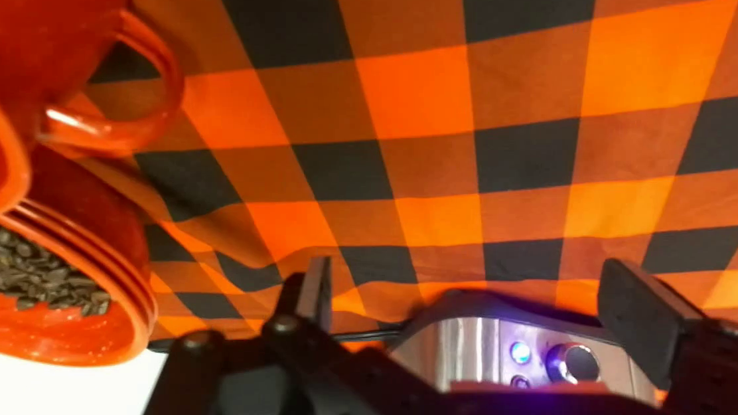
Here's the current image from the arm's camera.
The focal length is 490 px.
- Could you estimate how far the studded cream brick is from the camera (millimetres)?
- I can't find the studded cream brick in this picture.
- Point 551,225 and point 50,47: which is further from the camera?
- Point 551,225 is the more distant one.
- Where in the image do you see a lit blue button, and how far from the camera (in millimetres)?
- 520,352, 264 mm
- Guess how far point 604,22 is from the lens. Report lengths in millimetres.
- 157 mm.
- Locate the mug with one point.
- 46,60
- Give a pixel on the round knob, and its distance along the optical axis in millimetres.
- 581,363, 261 mm
